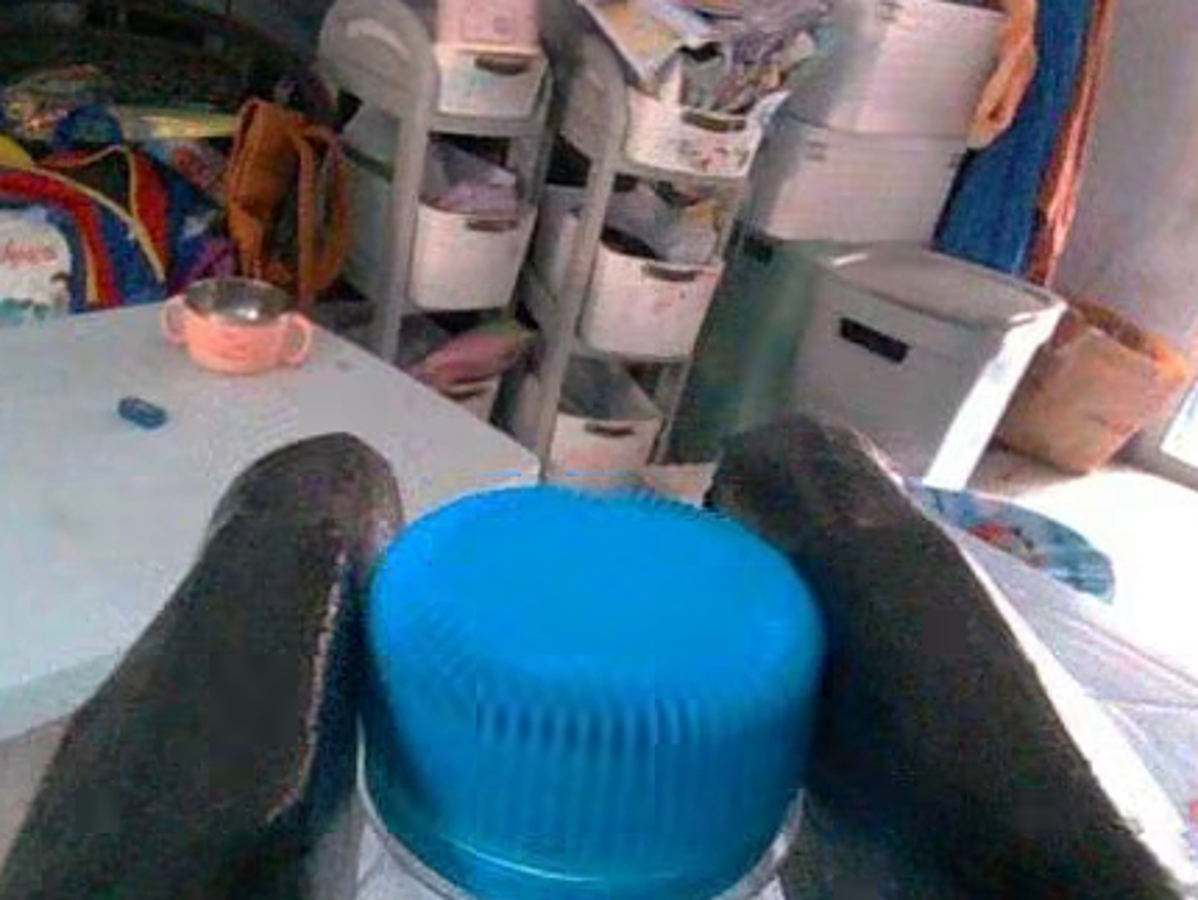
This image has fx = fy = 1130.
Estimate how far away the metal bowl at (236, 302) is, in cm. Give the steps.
True span ≈ 10.9 cm
Endpoints: (185, 302), (291, 302)
Span in pixels = 291 - 185 = 106 px
Distance from the camera = focal length × true span / span in pixels = 1130 × 10.9 / 106 = 116.2 cm
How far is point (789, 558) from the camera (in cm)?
7.9
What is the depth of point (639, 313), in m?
1.621
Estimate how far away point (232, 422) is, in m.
1.069
